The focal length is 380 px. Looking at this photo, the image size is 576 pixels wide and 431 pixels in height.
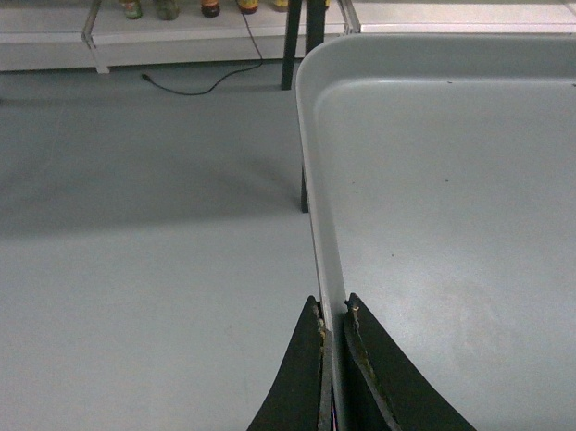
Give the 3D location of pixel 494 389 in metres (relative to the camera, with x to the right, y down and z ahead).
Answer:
(0.055, 0.047, 0.096)

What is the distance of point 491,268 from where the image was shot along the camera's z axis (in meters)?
0.116

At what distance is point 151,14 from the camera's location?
137.4cm

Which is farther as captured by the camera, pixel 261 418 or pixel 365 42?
pixel 365 42

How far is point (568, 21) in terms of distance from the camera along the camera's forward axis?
1.421 meters

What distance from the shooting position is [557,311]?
0.112m

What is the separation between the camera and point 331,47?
15.3 cm

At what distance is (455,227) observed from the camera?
0.413 feet

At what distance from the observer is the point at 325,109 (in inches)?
5.31

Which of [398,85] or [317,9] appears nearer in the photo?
[398,85]

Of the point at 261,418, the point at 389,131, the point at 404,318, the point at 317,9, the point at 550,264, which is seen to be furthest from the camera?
the point at 317,9

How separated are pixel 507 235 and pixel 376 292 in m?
0.056

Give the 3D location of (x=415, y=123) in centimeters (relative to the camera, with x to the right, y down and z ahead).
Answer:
(4.9, -3.6, 14.3)

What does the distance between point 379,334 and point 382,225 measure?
5.3cm

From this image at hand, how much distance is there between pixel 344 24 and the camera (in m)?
1.360

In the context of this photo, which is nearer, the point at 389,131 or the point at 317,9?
the point at 389,131

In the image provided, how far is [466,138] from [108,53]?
1530 mm

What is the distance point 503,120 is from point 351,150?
6.4 cm

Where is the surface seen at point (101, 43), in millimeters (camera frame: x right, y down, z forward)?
(-657, -607, 1337)

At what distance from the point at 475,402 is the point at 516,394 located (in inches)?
0.50

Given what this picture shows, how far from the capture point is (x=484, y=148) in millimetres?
144

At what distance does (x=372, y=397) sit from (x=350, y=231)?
0.062 meters

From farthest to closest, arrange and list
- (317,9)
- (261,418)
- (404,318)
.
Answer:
(317,9) > (404,318) > (261,418)
